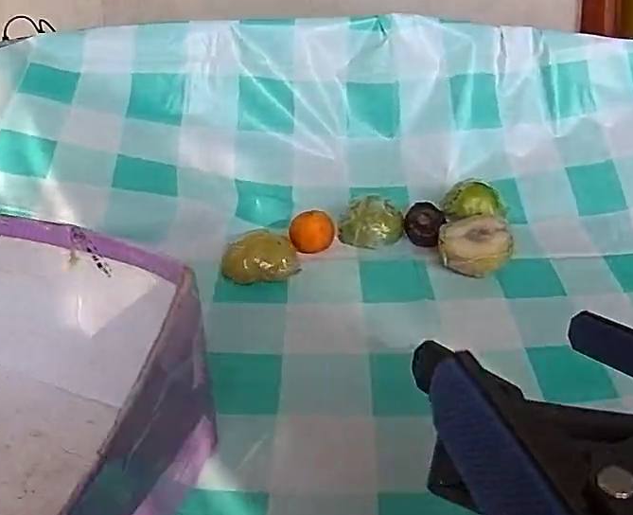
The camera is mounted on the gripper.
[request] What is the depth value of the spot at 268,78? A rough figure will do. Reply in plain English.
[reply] The range from the camera to the spot at 268,78 is 573 mm.
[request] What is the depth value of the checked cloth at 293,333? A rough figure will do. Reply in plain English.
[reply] The range from the camera to the checked cloth at 293,333 is 412 mm.
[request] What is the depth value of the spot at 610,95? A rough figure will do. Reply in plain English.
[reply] The range from the camera to the spot at 610,95 is 564 mm.
